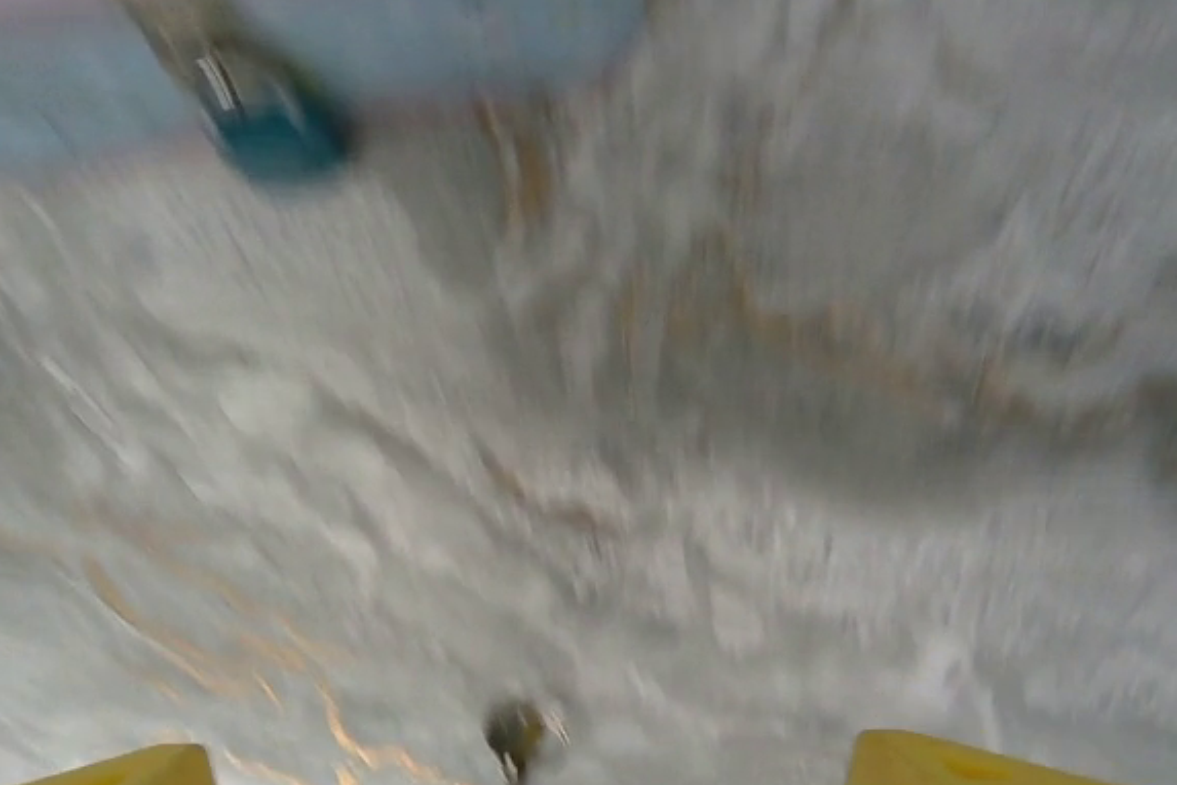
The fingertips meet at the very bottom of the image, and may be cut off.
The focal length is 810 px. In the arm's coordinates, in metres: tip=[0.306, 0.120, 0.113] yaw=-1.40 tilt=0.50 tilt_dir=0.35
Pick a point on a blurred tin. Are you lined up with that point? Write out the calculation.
Blurred tin: at (420, 27)
Spot straight below the gripper: (569, 641)
Gap right in the image ≈ -0.033 m
Gap up in the image ≈ 0.147 m
Image right, in the arm's axes = (cos(yaw), sin(yaw)) = (cos(-1.40), sin(-1.40)) = (0.170, -0.985)
Image up, in the arm's axes = (-sin(yaw), cos(yaw)) = (0.985, 0.170)
Move = gap right × image right + gap up × image up = -0.033 × (0.170, -0.985) + 0.147 × (0.985, 0.170) = (0.139, 0.057) m
Target = tip + move = (0.306, 0.120) + (0.139, 0.057) = (0.445, 0.177) m
Distance to move = √(0.139² + 0.057²) = 0.150 m
Lined up (within 0.02 m)? 0.150 ≥ 0.02, so no
